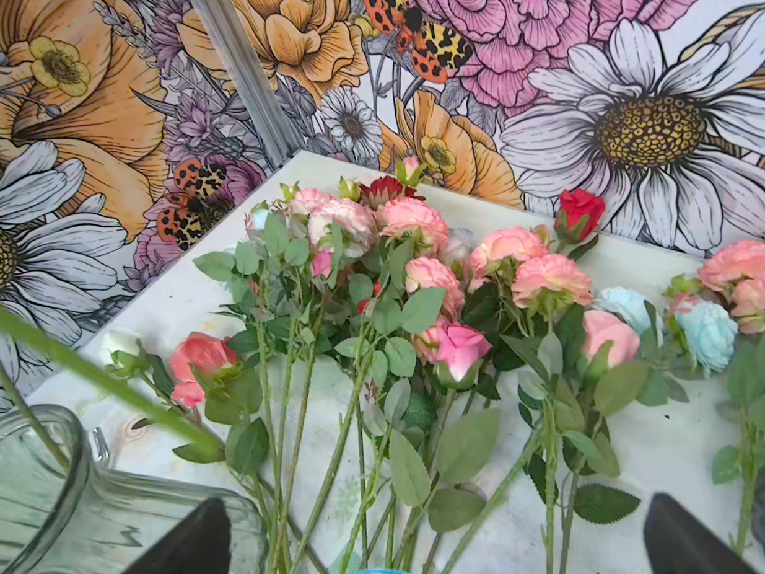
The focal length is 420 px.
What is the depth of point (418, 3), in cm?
47.3
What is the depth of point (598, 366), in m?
0.356
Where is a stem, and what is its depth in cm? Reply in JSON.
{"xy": [447, 572], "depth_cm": 33.8}
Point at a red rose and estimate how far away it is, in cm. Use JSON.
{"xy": [579, 203], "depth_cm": 50.0}
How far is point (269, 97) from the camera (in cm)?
73.6
